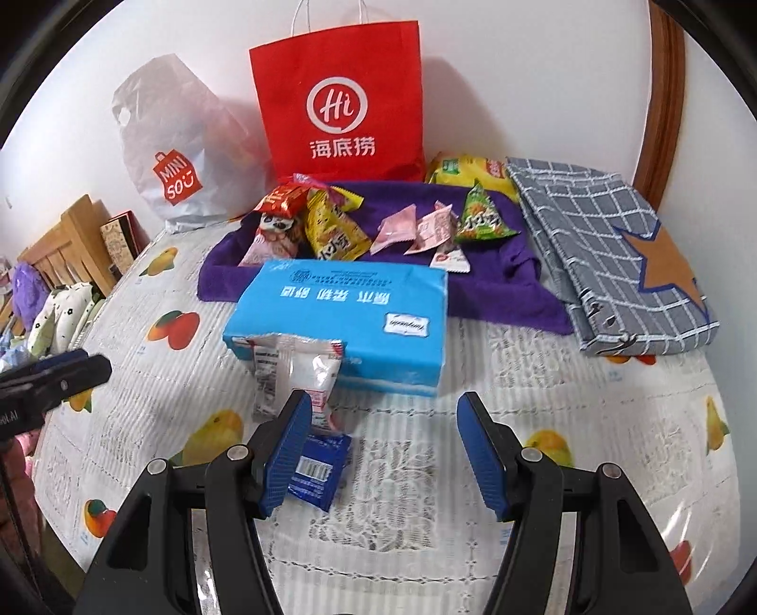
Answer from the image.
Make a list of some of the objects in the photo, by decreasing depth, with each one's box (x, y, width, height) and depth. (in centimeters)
1. yellow snack bag: [427, 152, 92, 51]; 38.0 cm
2. pink snack packet: [370, 204, 47, 51]; 30.6 cm
3. red paper bag: [250, 21, 175, 160]; 30.0 cm
4. pink snack packet: [405, 202, 47, 53]; 29.6 cm
5. green snack bag: [455, 180, 64, 63]; 28.6 cm
6. yellow snack bag: [305, 190, 66, 71]; 28.0 cm
7. red snack bag: [253, 183, 56, 36]; 27.0 cm
8. purple cloth: [198, 182, 374, 152]; 22.9 cm
9. blue tissue box: [223, 259, 225, 137]; 18.2 cm
10. white snack packet: [248, 334, 95, 99]; 17.2 cm
11. blue snack packet: [288, 433, 64, 79]; 15.7 cm

